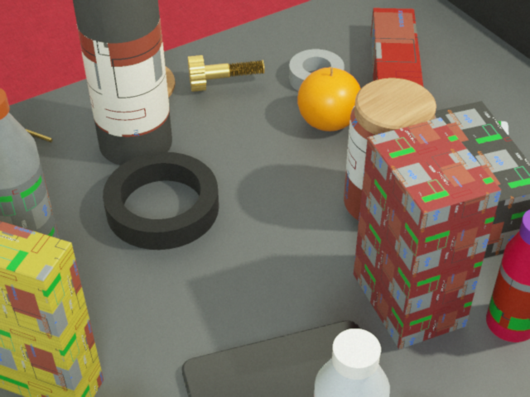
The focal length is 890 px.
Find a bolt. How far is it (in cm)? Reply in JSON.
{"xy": [219, 71], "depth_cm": 96.8}
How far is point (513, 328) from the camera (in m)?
0.73
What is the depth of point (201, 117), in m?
0.95
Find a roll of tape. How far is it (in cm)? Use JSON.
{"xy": [166, 227], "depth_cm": 80.2}
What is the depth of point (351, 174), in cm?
80.7
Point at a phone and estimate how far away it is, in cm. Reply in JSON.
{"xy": [265, 365], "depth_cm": 71.5}
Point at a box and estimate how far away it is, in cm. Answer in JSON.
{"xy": [422, 230], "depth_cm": 63.3}
